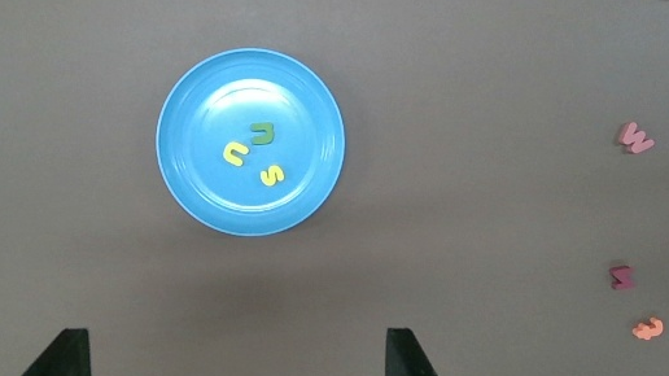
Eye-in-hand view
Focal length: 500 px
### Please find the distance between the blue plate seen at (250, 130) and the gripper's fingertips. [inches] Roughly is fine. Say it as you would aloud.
fifteen inches

